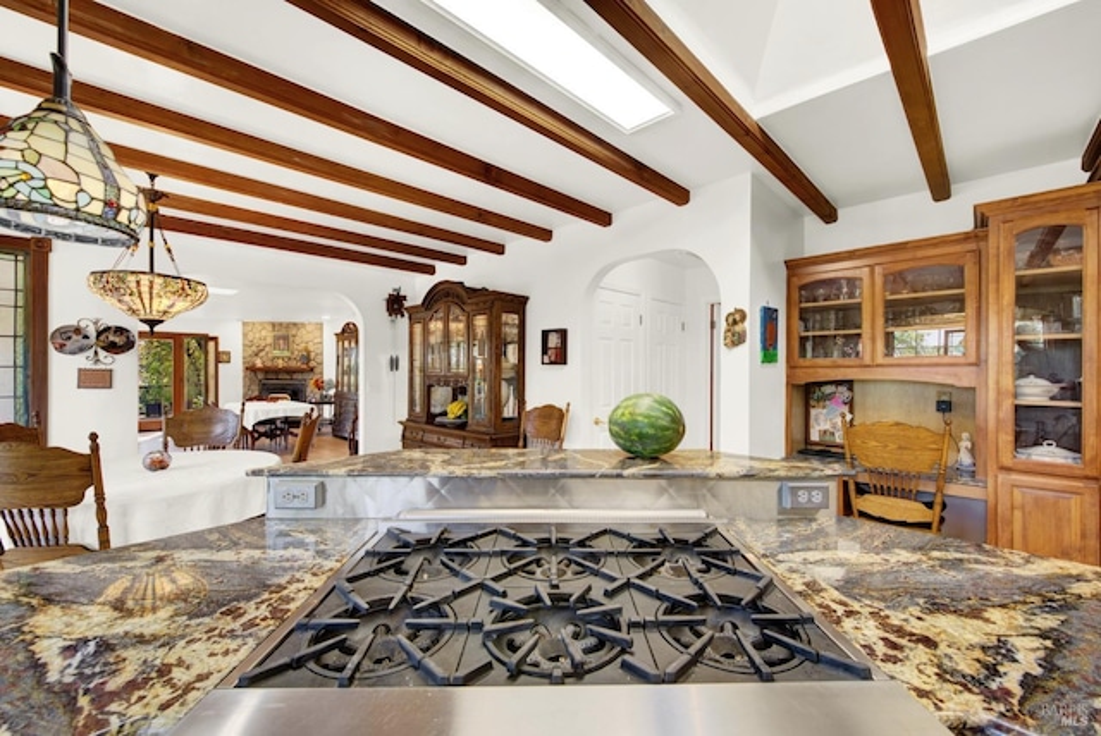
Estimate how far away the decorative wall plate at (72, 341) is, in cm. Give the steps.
Edge pixels: (49, 339), (95, 339)
Actual span ≈ 33.3 cm
Span in the image = 95 - 49 = 46 px
Focal length ≈ 500 px
Distance from the camera = focal length * actual span / span in the image = 500 * 33.3 / 46 = 362.0 cm
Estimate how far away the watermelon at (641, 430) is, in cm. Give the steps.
Edge pixels: (607, 424), (686, 424)
Actual span ≈ 23.6 cm
Span in the image = 686 - 607 = 79 px
Distance from the camera = focal length * actual span / span in the image = 500 * 23.6 / 79 = 149.4 cm
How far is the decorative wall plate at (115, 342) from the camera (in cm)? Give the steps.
Edge pixels: (95, 340), (136, 340)
Actual span ≈ 31.2 cm
Span in the image = 136 - 95 = 41 px
Distance from the camera = focal length * actual span / span in the image = 500 * 31.2 / 41 = 380.5 cm
